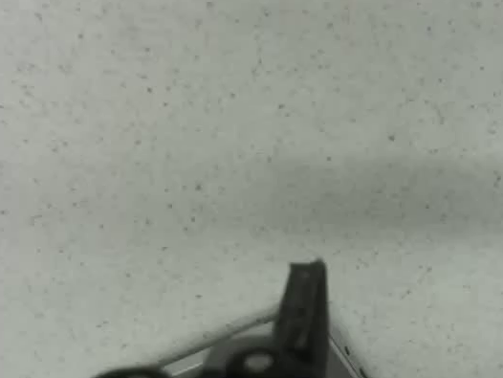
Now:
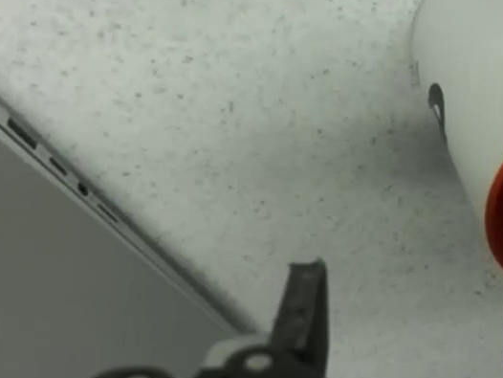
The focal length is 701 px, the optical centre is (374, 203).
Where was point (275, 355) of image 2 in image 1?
on the gripper
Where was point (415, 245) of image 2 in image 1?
out of view
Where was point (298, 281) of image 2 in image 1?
on the gripper
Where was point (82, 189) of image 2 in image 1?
out of view
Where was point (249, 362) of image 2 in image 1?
on the gripper
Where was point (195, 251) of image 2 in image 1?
out of view
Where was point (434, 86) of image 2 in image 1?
out of view
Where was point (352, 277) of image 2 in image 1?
out of view
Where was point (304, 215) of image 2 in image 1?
out of view
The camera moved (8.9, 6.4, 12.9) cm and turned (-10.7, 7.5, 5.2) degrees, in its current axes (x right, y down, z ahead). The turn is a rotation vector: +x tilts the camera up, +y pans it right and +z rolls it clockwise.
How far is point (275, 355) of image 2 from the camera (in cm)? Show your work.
In image 1: it moves with the camera, so can't triangulate
Estimated depth ≈ 11.8 cm
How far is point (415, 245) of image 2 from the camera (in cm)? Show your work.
In image 1: out of view, so can't triangulate
Estimated depth ≈ 34.0 cm
